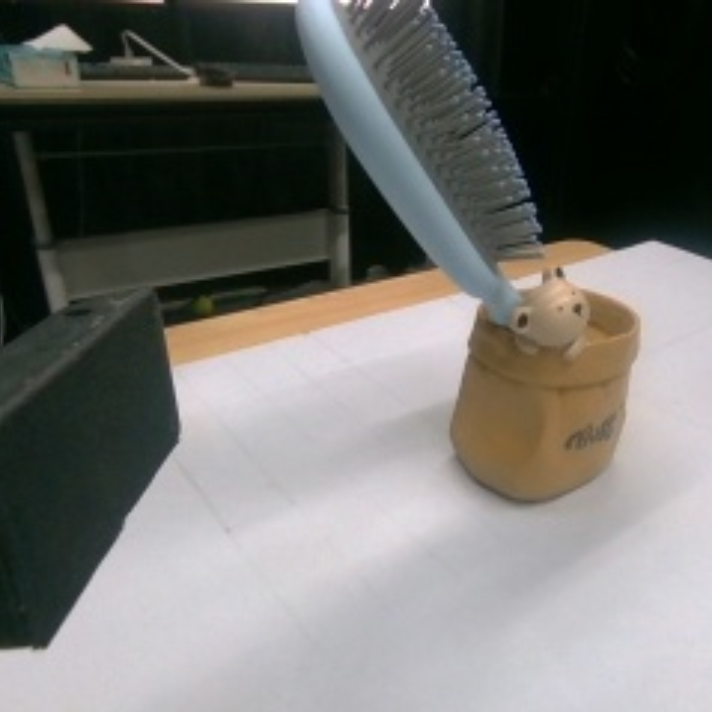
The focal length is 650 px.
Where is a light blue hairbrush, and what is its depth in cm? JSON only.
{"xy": [403, 96], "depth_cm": 19.1}
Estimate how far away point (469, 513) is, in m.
0.28
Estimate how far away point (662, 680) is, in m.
0.22
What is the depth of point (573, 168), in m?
1.53
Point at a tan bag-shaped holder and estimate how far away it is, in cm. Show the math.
Position in the image: (540, 409)
Edge pixels: (464, 377), (624, 411)
Apparent size = √((624 - 464)² + (411 - 377)²) = 164 px
Real size ≈ 7.5 cm
Distance = focal length × real size / apparent size = 650 × 7.5 / 164 = 29.7 cm
